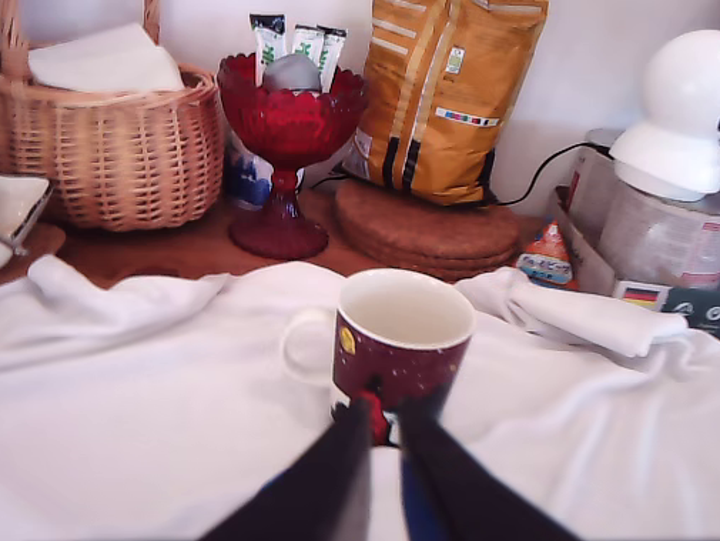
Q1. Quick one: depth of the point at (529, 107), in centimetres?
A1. 69.6 cm.

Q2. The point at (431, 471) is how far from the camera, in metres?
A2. 0.097 m.

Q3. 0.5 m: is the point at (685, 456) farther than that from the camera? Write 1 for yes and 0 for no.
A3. 0

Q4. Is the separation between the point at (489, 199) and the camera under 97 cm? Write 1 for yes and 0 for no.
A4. 1

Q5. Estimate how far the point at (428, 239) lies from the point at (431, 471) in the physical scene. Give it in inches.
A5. 19.2 in.

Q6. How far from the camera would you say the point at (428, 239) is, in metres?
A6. 0.579 m.

